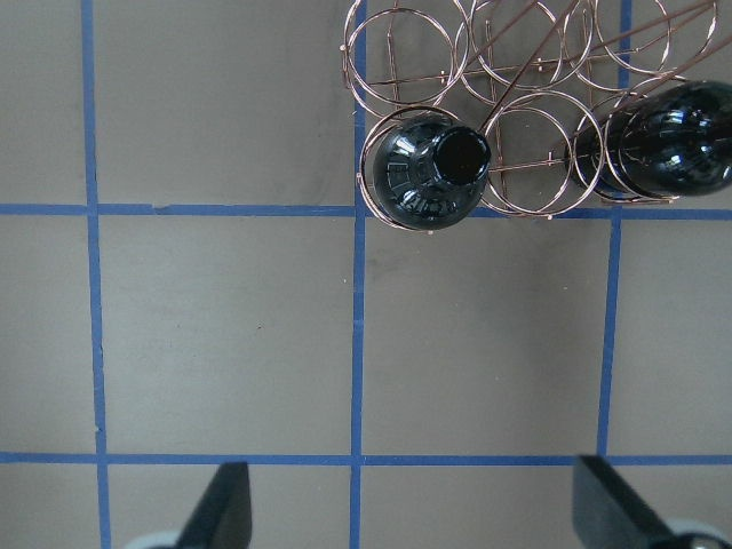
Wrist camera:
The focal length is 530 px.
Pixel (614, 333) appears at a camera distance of 0.501m.
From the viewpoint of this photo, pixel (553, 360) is 0.503m away.
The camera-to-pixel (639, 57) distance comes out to 0.475m.
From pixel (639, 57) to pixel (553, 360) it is 0.288m.
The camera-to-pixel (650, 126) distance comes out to 0.338m.
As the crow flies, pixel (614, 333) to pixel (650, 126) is 0.229m.
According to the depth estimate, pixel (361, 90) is 0.475m from the camera.
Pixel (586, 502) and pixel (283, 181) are 0.398m apart.
